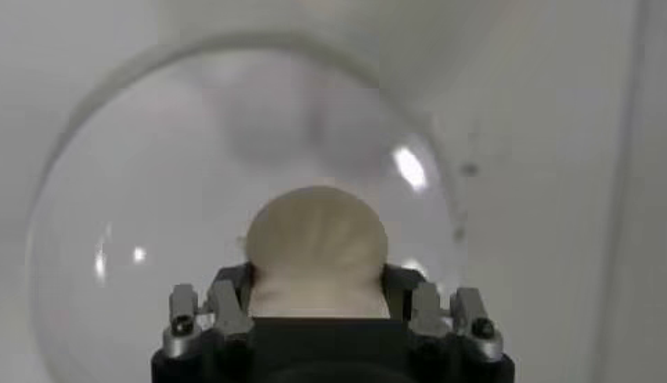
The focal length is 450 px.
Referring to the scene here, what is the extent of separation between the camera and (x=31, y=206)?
0.321 m

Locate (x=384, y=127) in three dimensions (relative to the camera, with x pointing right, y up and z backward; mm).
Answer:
(42, 55, -390)

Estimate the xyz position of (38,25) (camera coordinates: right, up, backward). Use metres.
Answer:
(-0.220, 0.123, -0.313)

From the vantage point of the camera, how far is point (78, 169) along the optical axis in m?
0.323

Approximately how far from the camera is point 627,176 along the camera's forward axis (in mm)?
464

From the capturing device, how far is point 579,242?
0.457 meters

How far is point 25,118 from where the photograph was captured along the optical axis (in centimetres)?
31.6

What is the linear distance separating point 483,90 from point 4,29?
1.290 feet

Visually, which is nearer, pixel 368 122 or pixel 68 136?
pixel 68 136

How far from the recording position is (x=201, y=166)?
349 millimetres

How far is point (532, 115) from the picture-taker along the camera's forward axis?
43.2cm

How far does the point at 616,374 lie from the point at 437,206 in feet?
0.839

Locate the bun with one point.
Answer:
(316, 235)

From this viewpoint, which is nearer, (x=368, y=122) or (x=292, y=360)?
(x=292, y=360)

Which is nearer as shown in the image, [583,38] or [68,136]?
[68,136]

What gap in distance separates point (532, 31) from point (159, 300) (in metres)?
0.402

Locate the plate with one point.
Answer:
[125,257]

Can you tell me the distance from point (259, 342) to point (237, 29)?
27.3 centimetres

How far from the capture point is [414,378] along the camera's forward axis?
0.469ft
